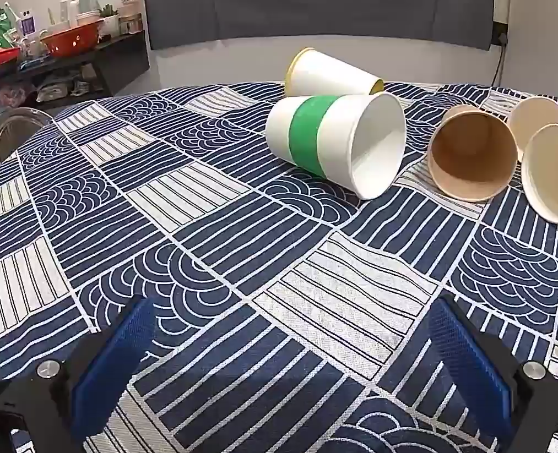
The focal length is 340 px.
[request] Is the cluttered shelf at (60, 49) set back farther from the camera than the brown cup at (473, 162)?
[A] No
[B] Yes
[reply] B
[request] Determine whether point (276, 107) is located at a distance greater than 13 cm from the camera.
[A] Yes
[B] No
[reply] A
